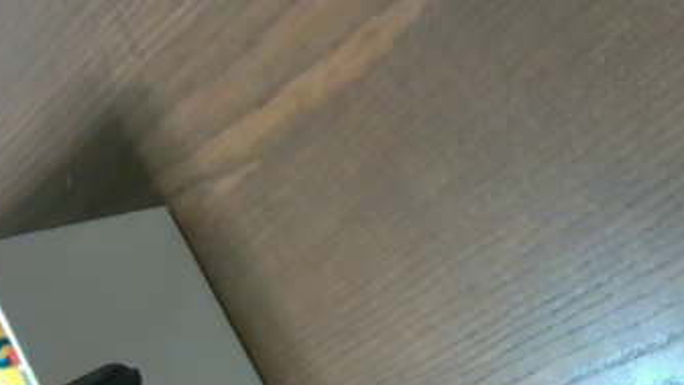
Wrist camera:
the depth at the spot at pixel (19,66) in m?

~0.405 metres

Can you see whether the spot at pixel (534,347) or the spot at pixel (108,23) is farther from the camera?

The spot at pixel (108,23)

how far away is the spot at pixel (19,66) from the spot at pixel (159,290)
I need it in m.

~0.170 metres

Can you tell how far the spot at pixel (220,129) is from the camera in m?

~0.337 metres

